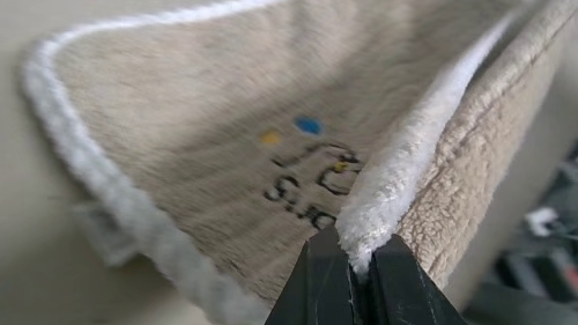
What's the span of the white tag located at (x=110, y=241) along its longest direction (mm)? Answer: 24 millimeters
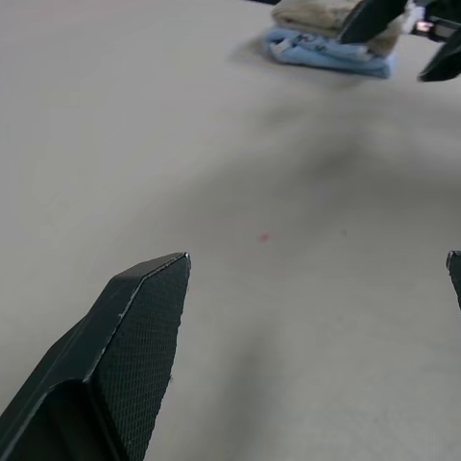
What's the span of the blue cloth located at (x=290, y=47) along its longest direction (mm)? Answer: 161 millimeters
